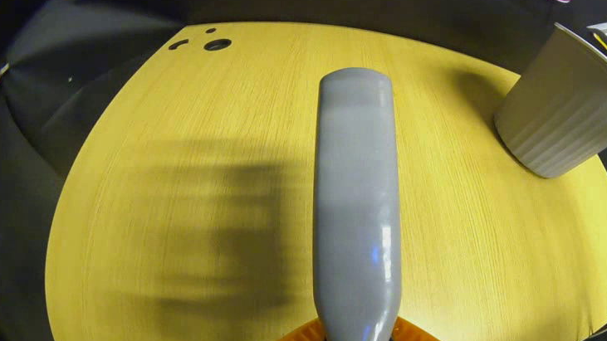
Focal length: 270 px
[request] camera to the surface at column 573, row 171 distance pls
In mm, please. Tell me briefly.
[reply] Close to 329 millimetres.
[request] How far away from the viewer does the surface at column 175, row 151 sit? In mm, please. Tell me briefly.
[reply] Close to 319 millimetres.
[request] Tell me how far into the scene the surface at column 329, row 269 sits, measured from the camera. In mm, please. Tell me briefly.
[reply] About 98 millimetres.
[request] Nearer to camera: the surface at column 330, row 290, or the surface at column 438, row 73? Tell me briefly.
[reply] The surface at column 330, row 290, it seems.
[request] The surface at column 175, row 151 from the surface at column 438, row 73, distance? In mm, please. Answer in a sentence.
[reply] It comes to 490 millimetres.
